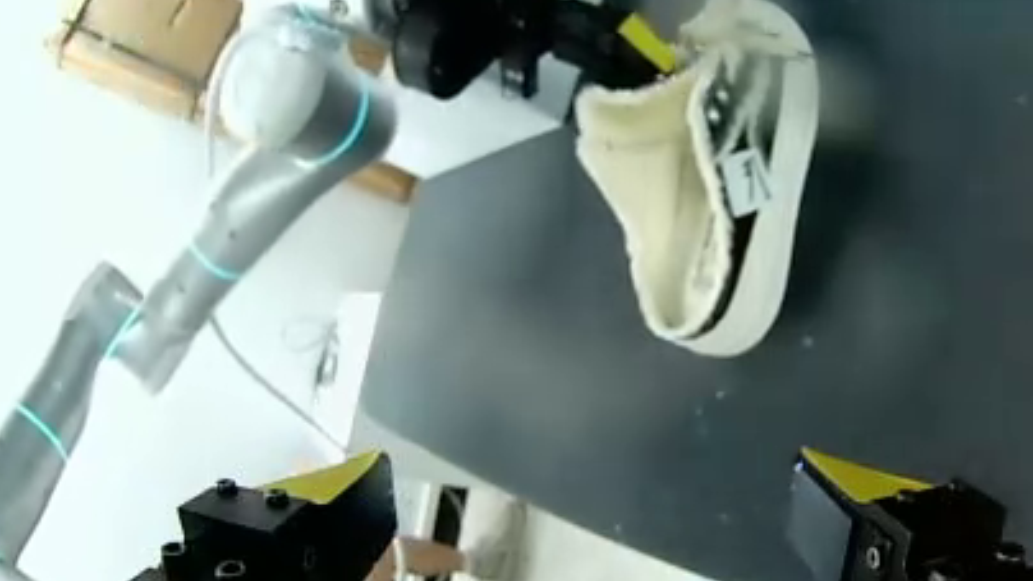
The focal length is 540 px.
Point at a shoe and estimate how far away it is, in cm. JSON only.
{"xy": [722, 152], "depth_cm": 28.2}
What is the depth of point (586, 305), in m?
0.444
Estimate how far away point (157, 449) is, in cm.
112.2
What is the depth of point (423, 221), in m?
0.800
